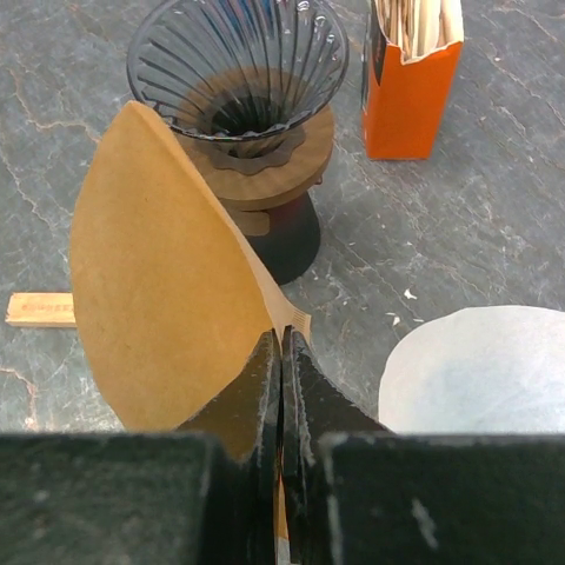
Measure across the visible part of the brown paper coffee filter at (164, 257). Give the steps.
Actual size ≈ 6.1 cm
Edge pixels: (76, 323), (225, 213)
Size in pixels = √((225 - 76)² + (323 - 213)²) = 185 px
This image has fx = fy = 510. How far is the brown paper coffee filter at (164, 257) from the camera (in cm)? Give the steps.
Depth = focal length · actual size / size in pixels = 510 · 6.1 / 185 = 16.8 cm
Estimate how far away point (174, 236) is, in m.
0.161
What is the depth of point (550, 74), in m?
0.498
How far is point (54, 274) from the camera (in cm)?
42.7
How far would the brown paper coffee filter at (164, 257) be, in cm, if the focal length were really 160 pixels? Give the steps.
Depth = focal length · actual size / size in pixels = 160 · 6.1 / 185 = 5.3 cm
